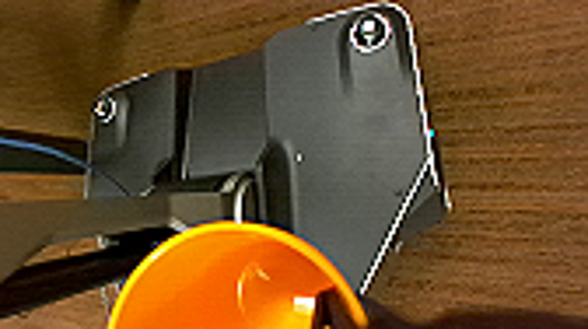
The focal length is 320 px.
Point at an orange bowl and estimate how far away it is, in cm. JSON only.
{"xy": [236, 281], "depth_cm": 16.2}
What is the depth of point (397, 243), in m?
0.44
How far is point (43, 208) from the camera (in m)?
0.24
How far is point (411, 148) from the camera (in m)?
0.41
